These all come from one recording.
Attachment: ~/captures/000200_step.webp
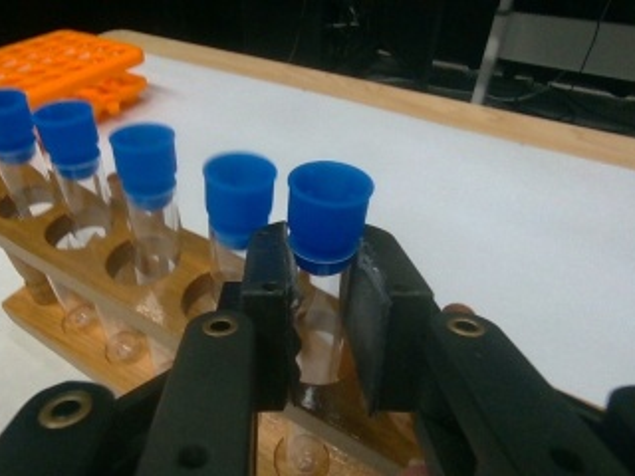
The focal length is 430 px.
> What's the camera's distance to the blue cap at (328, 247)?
about 73mm
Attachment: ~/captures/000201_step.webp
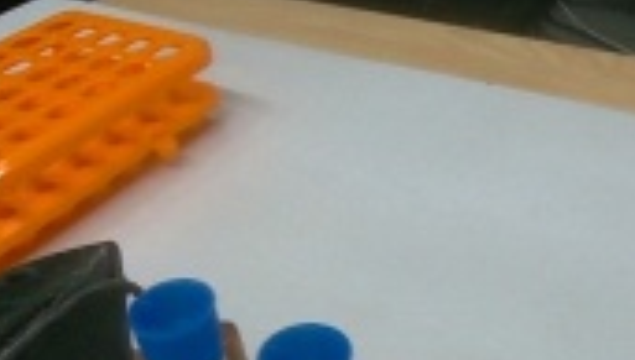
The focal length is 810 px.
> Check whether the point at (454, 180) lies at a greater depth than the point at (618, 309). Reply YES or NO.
YES
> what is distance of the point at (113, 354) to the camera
about 83mm
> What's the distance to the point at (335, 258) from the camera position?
about 355mm
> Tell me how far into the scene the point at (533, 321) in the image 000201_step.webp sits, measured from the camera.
about 302mm
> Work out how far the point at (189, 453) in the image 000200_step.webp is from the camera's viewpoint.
about 45mm
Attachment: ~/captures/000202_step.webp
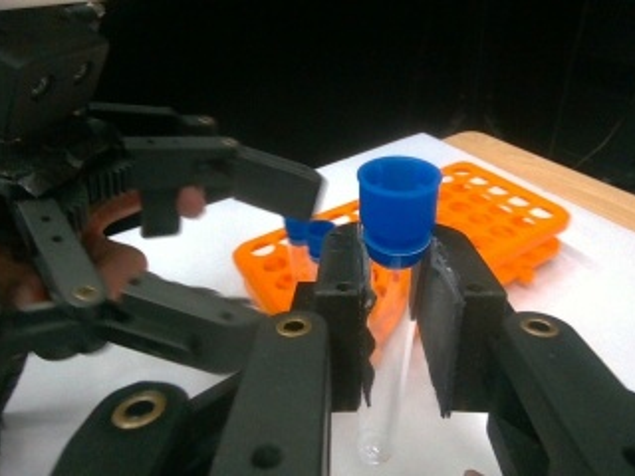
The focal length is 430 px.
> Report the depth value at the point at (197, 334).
about 118mm
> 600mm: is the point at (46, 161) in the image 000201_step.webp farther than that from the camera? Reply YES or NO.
NO
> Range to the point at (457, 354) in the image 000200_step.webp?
about 64mm
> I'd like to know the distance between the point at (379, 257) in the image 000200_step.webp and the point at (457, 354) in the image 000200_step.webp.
about 25mm
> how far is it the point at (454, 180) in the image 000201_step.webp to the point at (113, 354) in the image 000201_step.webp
about 316mm
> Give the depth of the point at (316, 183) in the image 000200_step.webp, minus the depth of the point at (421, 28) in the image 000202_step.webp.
-1270mm
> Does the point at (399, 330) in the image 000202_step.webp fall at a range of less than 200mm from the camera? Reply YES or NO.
YES
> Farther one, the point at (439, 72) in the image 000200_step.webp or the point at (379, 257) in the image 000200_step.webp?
the point at (439, 72) in the image 000200_step.webp
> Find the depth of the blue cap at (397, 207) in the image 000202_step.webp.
about 72mm
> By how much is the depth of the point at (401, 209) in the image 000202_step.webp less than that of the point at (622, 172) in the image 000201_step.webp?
294mm
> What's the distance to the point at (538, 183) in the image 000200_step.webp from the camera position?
about 314mm
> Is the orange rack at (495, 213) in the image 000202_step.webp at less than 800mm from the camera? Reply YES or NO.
YES
